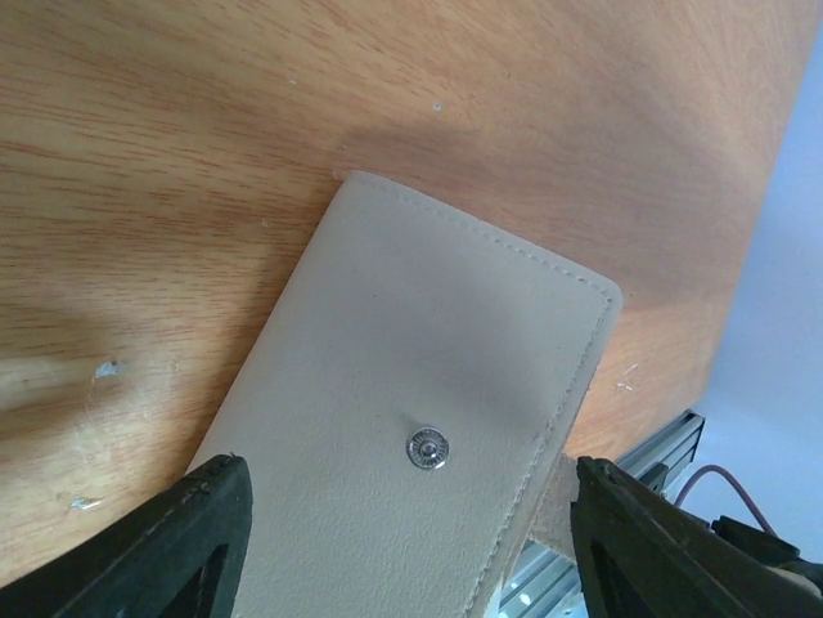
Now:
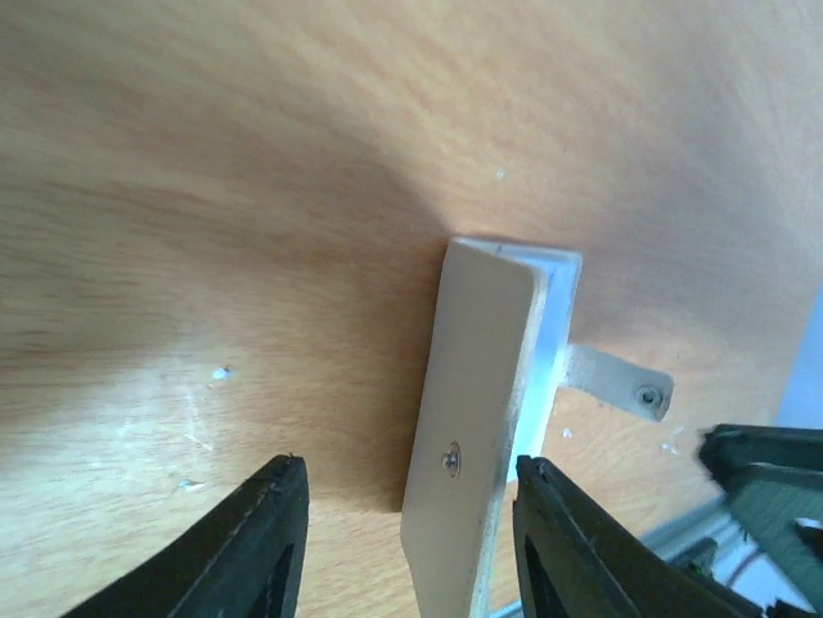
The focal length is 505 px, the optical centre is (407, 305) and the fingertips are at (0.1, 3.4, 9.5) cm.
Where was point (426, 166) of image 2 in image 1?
[345, 98]
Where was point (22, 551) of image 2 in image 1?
out of view
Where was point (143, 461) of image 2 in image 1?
[16, 486]
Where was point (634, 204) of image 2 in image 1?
[587, 137]
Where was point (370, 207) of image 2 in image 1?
[279, 150]
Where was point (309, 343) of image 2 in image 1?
[221, 320]
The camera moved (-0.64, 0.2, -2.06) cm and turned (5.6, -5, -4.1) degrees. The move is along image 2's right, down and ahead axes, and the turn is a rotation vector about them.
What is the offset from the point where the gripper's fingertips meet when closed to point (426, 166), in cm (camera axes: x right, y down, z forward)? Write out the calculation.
Match in image 1: (345, 98)
Lens distortion: small
With the camera's turn undone = (345, 98) rotated by (-5.6, 5, 4.1) degrees = (403, 152)
Shift in x = 403 − 426 = -23 px
Pixels from centre = 403 − 407 = -4 px
Depth = (focal length × move right − pixels from centre × move ahead) ÷ shift = (505 × (-0.64) − (-4) × (-2.06)) ÷ (-23) = (-323.2 − 8.24) ÷ (-23) = -331.44 ÷ (-23) = 14.4 cm
Right of the camera = (x − centre x) × depth ÷ focal length = (426 − 407) × 14.4 ÷ 505 = 0.5 cm
Down from the camera = (y − centre y) × depth ÷ focal length = (166 − 305) × 14.4 ÷ 505 = -4.0 cm
Offset = (right, down, depth) − fingertips = (0.5, -4.0, 14.4) − (0.1, 3.4, 9.5) = (0.4, -7.4, 4.9) cm
If I closed now, would that point be between the fingertips? no
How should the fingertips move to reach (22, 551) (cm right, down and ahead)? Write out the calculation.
Match in image 1: out of view, so can't triangulate
Depth by eye ≈ 10.6 cm
Right of the camera = (x − centre x) × depth ÷ focal length = (22 − 407) × 10.6 ÷ 505 = -8.1 cm
Down from the camera = (y − centre y) × depth ÷ focal length = (551 − 305) × 10.6 ÷ 505 = 5.2 cm
Offset = (right, down, depth) − fingertips = (-8.1, 5.2, 10.6) − (0.1, 3.4, 9.5) = (-8.2, 1.8, 1.1) cm
If I closed now, would that point be between the fingertips? no
